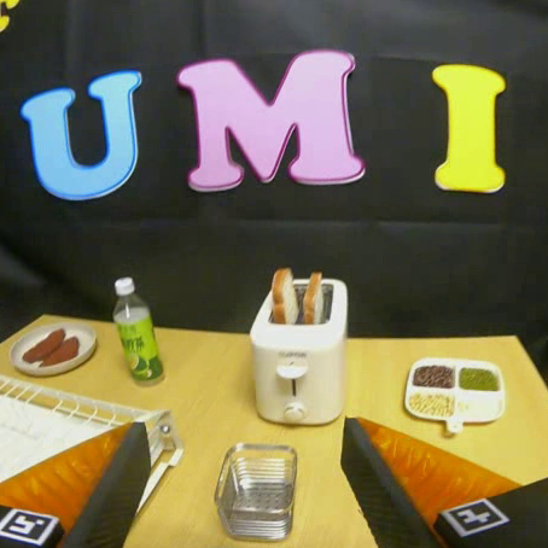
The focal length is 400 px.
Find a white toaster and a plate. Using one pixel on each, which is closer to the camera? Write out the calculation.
White toaster: at (298, 349), depth ≈ 47.5 cm
Plate: at (77, 331), depth ≈ 82.5 cm
Depths: 47.5 < 82.5
Closer to the camera: white toaster
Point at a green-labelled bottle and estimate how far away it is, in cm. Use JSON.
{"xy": [132, 313], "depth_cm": 61.0}
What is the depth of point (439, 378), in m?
0.565
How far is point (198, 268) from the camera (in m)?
0.856
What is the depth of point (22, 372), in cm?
69.3
